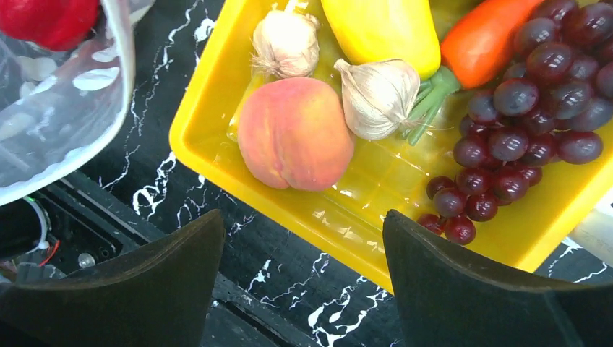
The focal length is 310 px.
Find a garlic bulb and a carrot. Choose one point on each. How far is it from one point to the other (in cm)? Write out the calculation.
Garlic bulb: at (382, 82), depth ≈ 17.4 cm
Carrot: at (478, 43), depth ≈ 19.3 cm
Difference in the image plane ≈ 7.1 cm
Depth difference = 19.3 - 17.4 = 1.9 cm
Straight-line distance = √(difference in the image plane² + depth difference²) = √(7.1² + 1.9²) = 7.3 cm
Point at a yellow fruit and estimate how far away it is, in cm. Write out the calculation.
Position in the image: (384, 30)
Edge pixels: (337, 40), (438, 40)
Span in pixels = 438 - 337 = 101 px
Physical span ≈ 6.4 cm
Depth = focal length × physical span / span in pixels = 310 × 6.4 / 101 = 19.6 cm
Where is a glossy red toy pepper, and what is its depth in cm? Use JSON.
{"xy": [54, 23], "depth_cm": 23.7}
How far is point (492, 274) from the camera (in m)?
0.075
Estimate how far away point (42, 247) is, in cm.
32.5
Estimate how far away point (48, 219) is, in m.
0.323
